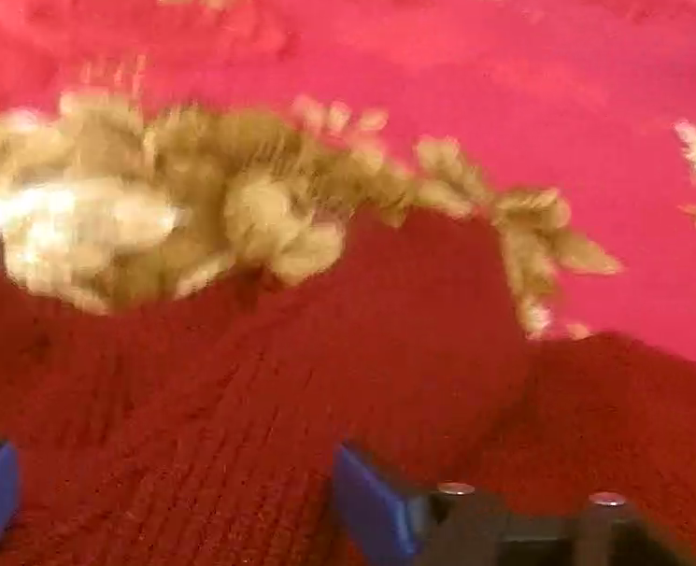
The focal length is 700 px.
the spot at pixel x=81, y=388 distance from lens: 0.182m
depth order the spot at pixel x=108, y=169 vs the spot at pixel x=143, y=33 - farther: The spot at pixel x=143, y=33
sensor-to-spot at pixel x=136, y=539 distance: 0.144m
